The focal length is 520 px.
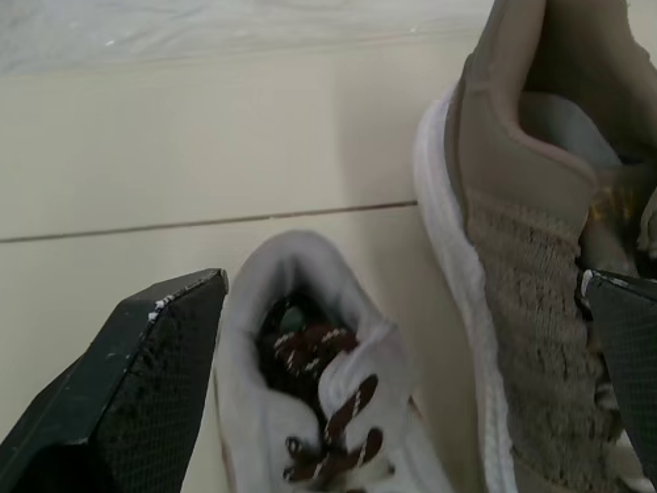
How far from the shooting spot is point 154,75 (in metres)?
0.307

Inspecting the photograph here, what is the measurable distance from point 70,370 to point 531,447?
137 millimetres

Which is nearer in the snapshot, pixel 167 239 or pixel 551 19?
pixel 551 19

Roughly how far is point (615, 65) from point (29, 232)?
10.14 inches

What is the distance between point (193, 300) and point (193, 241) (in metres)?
0.162

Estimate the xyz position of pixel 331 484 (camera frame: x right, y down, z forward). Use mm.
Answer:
(1, 66, 144)

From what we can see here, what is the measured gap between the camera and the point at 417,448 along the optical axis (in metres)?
0.147

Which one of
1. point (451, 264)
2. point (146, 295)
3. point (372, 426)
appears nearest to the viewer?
point (146, 295)

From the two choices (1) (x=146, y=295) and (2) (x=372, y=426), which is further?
(2) (x=372, y=426)

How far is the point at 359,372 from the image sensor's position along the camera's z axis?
146mm

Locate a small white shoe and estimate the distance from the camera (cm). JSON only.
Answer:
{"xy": [331, 458], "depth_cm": 14.3}

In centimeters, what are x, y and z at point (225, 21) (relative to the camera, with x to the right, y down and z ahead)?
(-6.5, -14.3, 33.1)

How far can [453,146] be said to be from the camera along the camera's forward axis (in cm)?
19.7

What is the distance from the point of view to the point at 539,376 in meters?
0.150

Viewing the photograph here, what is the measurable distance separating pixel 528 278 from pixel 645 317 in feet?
0.257

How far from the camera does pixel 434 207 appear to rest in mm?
215

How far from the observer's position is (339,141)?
0.882 ft

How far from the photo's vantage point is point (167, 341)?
2.95 inches
